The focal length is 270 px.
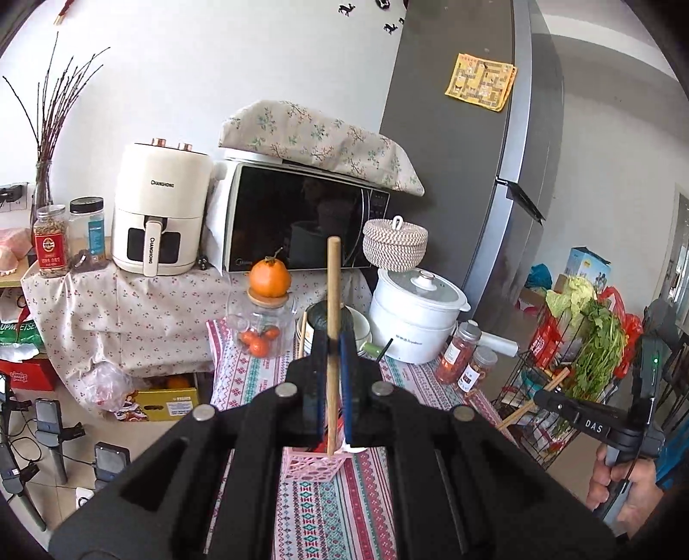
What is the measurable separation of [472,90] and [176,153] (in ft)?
2.902

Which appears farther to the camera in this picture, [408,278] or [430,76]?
[430,76]

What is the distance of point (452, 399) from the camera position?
50.0 cm

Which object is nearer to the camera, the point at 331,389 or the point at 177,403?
the point at 331,389

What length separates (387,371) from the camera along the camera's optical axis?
560 millimetres

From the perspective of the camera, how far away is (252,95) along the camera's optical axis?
68.4cm

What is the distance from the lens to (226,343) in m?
0.564

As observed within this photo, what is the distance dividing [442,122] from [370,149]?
371 millimetres

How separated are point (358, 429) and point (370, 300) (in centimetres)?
84.2

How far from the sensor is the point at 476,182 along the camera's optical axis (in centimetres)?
69.4

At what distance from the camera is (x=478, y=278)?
0.714 m

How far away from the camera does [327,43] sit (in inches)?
28.11

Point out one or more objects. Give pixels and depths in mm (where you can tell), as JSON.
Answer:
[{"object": "wooden chopstick", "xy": [333, 302]}, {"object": "pink utensil basket", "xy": [312, 468], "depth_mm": 264}]

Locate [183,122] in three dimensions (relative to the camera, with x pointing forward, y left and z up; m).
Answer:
(0.598, 0.440, 0.437)

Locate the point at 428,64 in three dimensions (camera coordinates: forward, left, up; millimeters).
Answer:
(744, -371, 796)

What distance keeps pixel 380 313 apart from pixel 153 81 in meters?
0.900

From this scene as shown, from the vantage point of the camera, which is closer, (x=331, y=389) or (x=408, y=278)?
(x=331, y=389)

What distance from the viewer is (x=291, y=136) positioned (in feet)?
1.615
